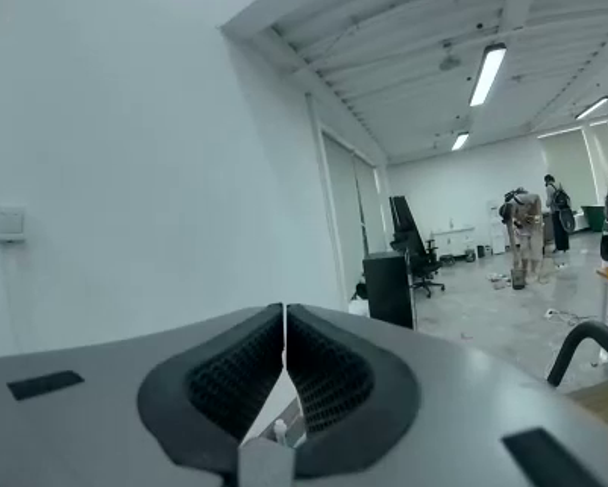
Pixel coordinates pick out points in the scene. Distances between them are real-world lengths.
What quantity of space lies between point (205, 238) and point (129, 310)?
15.29 inches

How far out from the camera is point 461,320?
2.649 m

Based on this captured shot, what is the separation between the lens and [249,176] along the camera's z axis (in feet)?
3.714

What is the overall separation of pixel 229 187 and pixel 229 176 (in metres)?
0.053

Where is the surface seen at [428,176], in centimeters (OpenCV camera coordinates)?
(295.9, -145.6, 494.3)

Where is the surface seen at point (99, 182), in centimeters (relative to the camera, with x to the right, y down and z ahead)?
(-61.2, -15.2, 52.0)

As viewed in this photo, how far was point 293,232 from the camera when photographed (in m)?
1.476

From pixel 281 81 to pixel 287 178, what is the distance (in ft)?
2.702

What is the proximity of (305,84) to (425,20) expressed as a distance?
1.190 metres

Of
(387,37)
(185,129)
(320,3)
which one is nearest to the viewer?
(185,129)

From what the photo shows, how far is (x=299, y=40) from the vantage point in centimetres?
136.5

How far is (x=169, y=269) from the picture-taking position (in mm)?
739

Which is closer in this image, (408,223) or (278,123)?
(278,123)

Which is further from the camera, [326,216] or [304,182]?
[326,216]

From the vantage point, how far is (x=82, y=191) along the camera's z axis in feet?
1.573

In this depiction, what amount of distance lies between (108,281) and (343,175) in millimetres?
3049

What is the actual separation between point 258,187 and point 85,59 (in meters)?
0.958

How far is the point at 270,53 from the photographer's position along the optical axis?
126.8cm

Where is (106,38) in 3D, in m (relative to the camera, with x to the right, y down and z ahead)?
(-0.703, -0.688, 0.431)

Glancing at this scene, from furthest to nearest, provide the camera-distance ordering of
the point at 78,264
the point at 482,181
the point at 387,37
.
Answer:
the point at 482,181 > the point at 387,37 > the point at 78,264

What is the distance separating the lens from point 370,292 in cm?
224.9

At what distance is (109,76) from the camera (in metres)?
0.483

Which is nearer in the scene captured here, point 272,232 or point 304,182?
point 272,232
